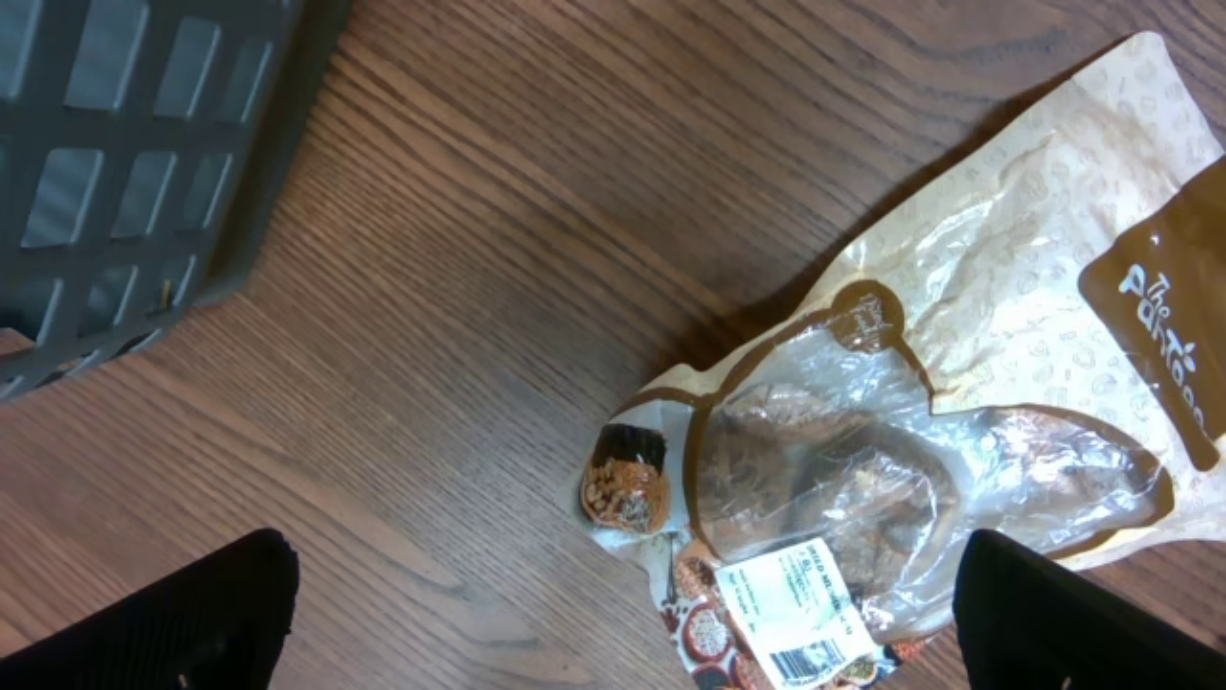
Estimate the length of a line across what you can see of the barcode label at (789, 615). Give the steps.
True span ≈ 4.0 cm
Edges: (743, 639), (845, 588)
Span in pixels = √((845 − 743)² + (639 − 588)²) = 114 px
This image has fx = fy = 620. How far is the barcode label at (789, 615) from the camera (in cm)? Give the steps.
Distance from the camera = focal length × true span / span in pixels = 620 × 4.0 / 114 = 21.8 cm
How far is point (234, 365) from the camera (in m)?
0.27
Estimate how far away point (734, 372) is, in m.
0.20
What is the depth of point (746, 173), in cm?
20.8
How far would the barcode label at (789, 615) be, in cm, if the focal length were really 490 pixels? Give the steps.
Distance from the camera = focal length × true span / span in pixels = 490 × 4.0 / 114 = 17.2 cm
